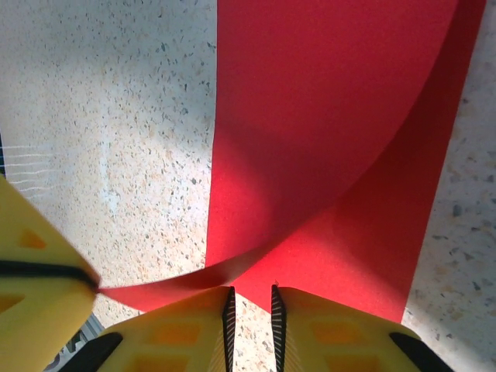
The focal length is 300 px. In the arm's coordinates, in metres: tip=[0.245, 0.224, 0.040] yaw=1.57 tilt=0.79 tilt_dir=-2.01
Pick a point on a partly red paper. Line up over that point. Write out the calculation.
Partly red paper: pixel (321, 79)
Where the gripper would land: (312, 268)
Error right in the picture: about 0.003 m
Error up in the picture: about 0.070 m
Picture right, in the arm's axes = (cos(yaw), sin(yaw)) = (cos(1.57), sin(1.57)) = (0.001, 1.000)
Picture up, in the arm's axes = (-sin(yaw), cos(yaw)) = (-1.000, 0.001)
Move = error right * picture right + error up * picture up = 0.003 * (0.001, 1.000) + 0.070 * (-1.000, 0.001) = (-0.070, 0.003) m
Goal = tip + move = (0.245, 0.224) + (-0.070, 0.003) = (0.175, 0.227) m
Length of the move = sqrt((-0.070)^2 + 0.003^2) = 0.070 m
Lined up before moving (within 0.02 m)? 0.070 >= 0.02, so no
